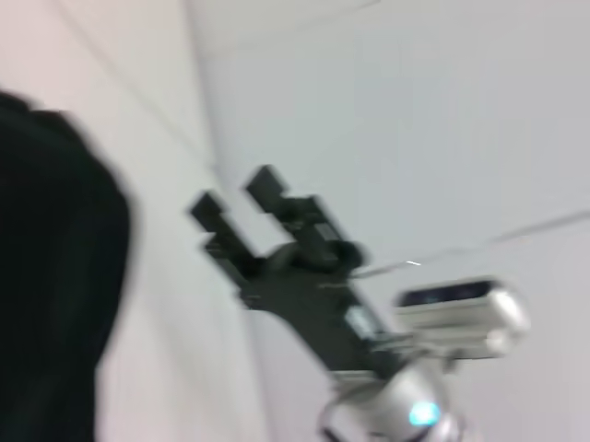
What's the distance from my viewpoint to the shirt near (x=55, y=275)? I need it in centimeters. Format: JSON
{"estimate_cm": 27.8}

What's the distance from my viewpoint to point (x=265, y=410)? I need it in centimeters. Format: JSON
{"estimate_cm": 63.4}

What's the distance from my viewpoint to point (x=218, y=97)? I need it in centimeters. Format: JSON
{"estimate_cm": 72.6}

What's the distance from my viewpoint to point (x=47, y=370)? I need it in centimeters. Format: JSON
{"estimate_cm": 25.3}

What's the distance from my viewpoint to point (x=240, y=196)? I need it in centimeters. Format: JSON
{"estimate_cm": 69.9}

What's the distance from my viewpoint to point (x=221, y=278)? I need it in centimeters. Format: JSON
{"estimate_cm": 60.1}

